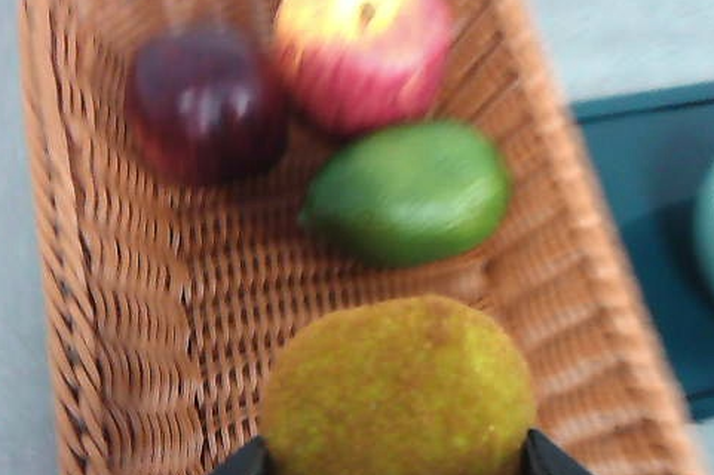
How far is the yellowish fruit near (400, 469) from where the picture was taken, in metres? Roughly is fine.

0.10 metres

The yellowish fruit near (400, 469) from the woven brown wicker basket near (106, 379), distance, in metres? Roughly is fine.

0.15 metres

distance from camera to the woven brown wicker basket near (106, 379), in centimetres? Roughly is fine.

22 centimetres

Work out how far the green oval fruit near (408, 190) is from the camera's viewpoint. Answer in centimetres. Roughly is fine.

25 centimetres

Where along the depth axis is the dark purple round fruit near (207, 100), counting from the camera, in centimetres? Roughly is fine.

24 centimetres

